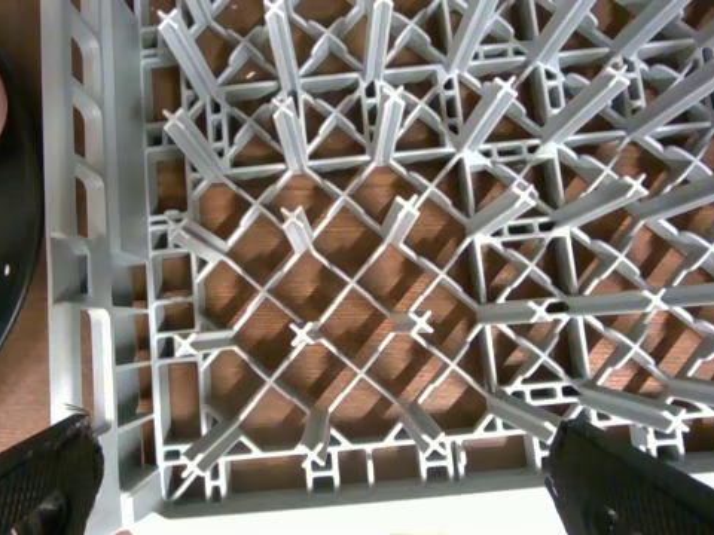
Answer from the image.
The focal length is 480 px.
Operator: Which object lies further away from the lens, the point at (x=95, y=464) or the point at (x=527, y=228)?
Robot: point at (x=527, y=228)
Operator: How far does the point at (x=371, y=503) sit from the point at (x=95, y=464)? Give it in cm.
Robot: 20.6
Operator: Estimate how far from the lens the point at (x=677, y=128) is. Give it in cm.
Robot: 31.0
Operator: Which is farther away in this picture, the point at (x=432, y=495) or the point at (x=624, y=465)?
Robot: point at (x=432, y=495)
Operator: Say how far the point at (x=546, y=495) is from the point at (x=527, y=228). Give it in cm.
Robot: 15.4
